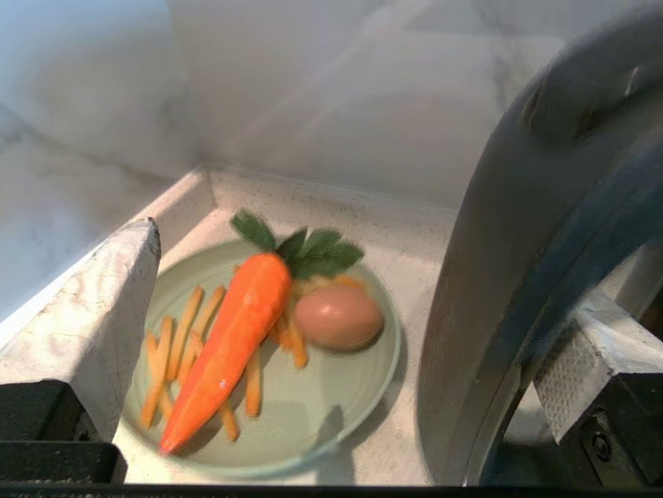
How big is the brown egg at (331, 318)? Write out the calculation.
Actual span: about 6.0 cm
Edges: (295, 318), (382, 318)
Span in the image = 382 - 295 = 87 px
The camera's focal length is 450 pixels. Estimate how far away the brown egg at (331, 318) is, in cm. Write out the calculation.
Distance = focal length * actual span / span in the image = 450 * 6.0 / 87 = 31.0 cm
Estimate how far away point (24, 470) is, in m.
0.065
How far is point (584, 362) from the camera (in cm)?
8.6
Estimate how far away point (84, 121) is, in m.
0.338
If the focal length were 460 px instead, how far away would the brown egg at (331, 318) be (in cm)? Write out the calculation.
Distance = focal length * actual span / span in the image = 460 * 6.0 / 87 = 31.7 cm
